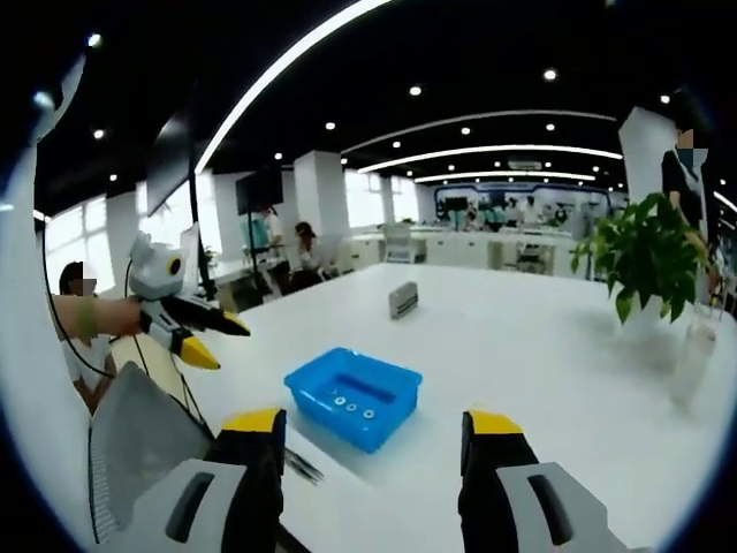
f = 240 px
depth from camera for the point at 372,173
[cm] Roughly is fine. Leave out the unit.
520
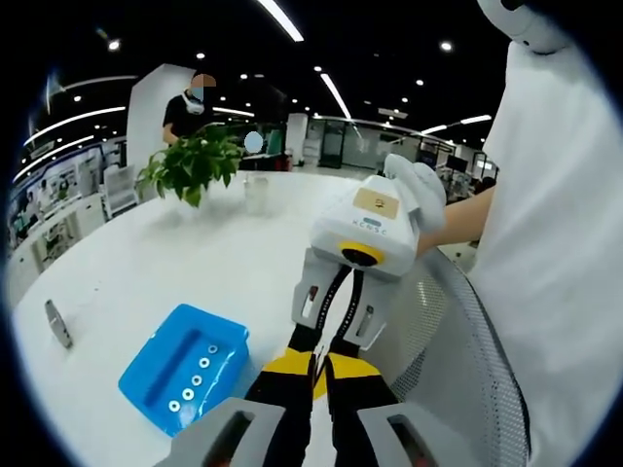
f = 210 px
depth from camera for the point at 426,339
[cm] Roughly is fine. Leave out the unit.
22
